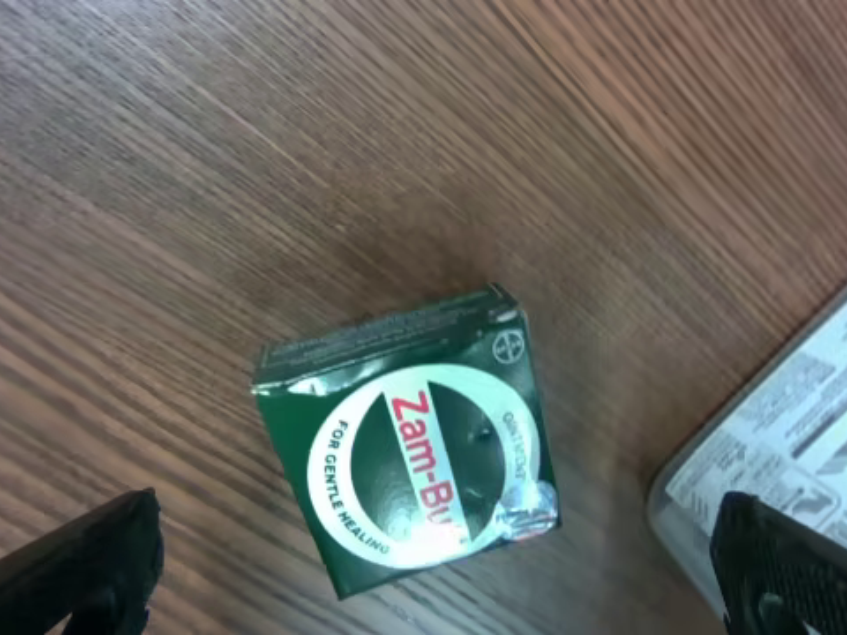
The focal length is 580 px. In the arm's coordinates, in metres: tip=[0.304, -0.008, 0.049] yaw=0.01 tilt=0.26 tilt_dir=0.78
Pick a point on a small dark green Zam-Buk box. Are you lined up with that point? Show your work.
Small dark green Zam-Buk box: at (401, 406)
Spot straight below the gripper: (408, 426)
Offset right in the picture ≈ -0.002 m
Offset up in the picture ≈ 0.005 m
Picture right, in the arm's axes = (cos(yaw), sin(yaw)) = (cos(0.01), sin(0.01)) = (1.000, 0.010)
Picture up, in the arm's axes = (-sin(yaw), cos(yaw)) = (-0.010, 1.000)
Move = offset right · picture right + offset up · picture up = -0.002 · (1.000, 0.010) + 0.005 · (-0.010, 1.000) = (-0.002, 0.005) m
New position = tip + move = (0.304, -0.008) + (-0.002, 0.005) = (0.302, -0.003) m
Distance to move = √((-0.002)² + 0.005²) = 0.005 m
Lined up (within 0.02 m)? 0.005 < 0.02, so yes
